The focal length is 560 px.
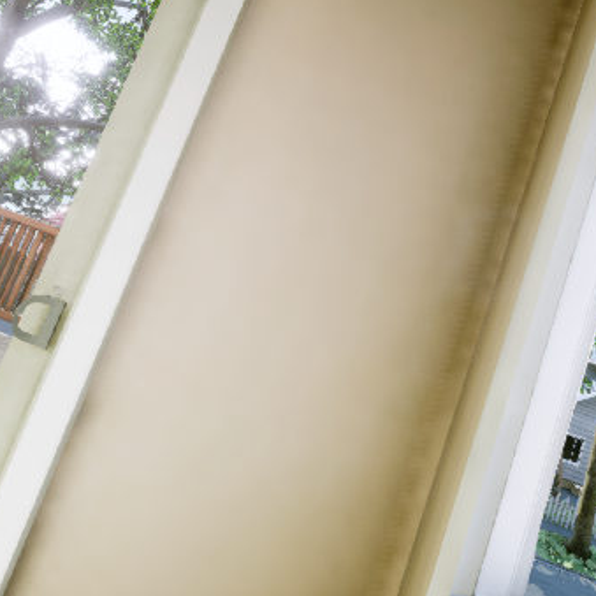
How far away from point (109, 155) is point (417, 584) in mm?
1291

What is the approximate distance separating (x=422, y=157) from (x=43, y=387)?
1.14 meters

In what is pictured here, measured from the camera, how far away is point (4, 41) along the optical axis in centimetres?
1205

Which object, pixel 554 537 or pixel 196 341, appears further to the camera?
pixel 554 537

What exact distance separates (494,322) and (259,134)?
80 centimetres

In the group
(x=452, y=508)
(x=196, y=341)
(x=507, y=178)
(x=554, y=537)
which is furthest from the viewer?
(x=554, y=537)

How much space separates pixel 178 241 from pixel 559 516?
79.5ft

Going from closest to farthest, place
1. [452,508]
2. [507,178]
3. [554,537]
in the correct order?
[452,508]
[507,178]
[554,537]

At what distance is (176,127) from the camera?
153 cm

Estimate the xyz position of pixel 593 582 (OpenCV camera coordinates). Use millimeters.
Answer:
(8617, 8092, 16603)

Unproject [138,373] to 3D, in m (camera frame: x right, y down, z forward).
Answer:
(-0.40, 0.18, 1.56)

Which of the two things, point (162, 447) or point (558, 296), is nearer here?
point (558, 296)

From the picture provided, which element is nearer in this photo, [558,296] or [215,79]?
[558,296]

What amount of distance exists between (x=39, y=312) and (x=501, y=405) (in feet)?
4.01

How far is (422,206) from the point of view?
1.44 metres

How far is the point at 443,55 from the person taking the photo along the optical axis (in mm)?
1445

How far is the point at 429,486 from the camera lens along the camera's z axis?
142 cm

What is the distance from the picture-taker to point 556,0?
1.39 metres

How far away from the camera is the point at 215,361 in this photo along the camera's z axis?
1.53 meters

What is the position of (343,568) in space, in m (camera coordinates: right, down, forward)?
(0.12, 0.64, 1.46)

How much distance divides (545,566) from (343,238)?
60.4ft

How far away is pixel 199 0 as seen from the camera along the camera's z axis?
1562 mm

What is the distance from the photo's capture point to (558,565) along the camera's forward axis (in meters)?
16.9
